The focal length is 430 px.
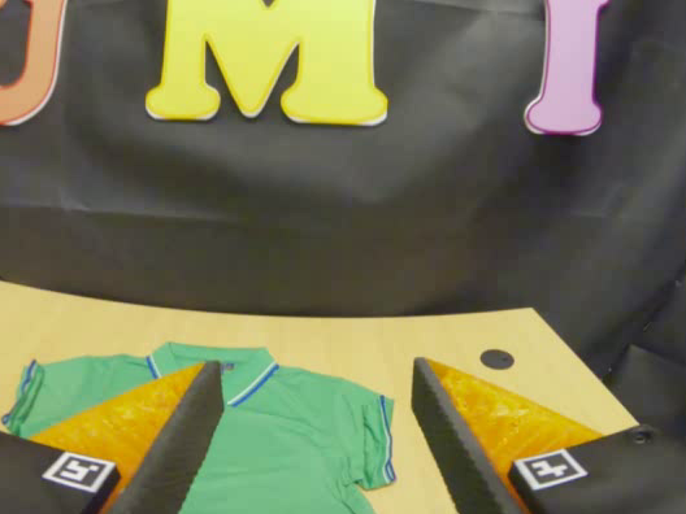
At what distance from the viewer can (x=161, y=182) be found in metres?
0.576

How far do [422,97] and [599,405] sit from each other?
575 millimetres

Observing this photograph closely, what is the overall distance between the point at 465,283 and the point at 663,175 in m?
0.479

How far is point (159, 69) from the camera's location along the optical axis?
504 mm

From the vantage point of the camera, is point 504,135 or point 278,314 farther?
point 278,314

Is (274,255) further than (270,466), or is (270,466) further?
(274,255)

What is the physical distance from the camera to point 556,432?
0.306 ft

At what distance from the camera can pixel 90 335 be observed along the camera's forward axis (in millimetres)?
550

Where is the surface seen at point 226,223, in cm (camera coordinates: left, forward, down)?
(17.6, 61.5, -5.4)

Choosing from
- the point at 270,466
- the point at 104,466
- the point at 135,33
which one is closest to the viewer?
the point at 104,466

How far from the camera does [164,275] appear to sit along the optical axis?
655mm

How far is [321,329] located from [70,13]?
28.22 inches

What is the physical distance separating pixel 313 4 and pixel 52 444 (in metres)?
0.612

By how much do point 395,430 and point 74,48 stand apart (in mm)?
769

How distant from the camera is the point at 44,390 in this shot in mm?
417

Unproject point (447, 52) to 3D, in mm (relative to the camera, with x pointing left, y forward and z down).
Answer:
(-159, 522, -328)

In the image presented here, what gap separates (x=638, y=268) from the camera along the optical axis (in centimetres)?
71.8

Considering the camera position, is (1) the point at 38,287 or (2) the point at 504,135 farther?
(1) the point at 38,287

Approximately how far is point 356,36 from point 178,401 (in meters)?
0.562

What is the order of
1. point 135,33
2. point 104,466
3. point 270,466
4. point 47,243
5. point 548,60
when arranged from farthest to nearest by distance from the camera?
point 47,243 > point 548,60 > point 135,33 > point 270,466 > point 104,466

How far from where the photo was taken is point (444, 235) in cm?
65.5

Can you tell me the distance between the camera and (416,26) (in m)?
0.505

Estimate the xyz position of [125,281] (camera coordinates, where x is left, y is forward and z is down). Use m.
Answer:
(0.373, 0.653, 0.060)
